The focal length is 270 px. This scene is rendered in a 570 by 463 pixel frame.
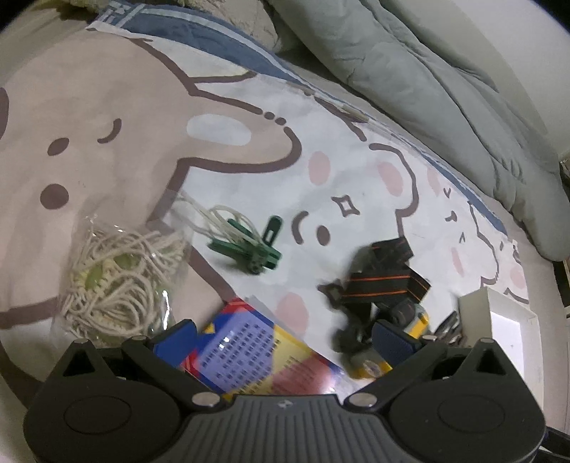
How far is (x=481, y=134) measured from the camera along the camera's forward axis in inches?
19.30

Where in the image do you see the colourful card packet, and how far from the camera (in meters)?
(257, 352), 0.156 meters

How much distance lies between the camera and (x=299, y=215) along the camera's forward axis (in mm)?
245

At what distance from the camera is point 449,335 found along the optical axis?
0.224 m

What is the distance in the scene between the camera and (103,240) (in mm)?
141

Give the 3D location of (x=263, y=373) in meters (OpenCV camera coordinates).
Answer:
(-0.013, 0.068, 0.150)

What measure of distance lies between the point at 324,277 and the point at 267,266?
0.184 feet

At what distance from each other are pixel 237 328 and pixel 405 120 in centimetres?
54.4

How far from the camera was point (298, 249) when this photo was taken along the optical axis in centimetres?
23.0

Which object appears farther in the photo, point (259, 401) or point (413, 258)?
point (413, 258)

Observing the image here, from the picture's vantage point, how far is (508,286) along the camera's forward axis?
0.440 metres

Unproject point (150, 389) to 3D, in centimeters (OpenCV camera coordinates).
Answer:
(-3.7, 3.6, 6.1)

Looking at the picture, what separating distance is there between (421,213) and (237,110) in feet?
0.884

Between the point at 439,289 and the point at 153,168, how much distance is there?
34.5 cm

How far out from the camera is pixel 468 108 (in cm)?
46.5

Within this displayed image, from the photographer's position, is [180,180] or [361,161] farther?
[361,161]

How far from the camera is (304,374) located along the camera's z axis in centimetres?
15.7

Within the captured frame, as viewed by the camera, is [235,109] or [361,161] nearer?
[235,109]
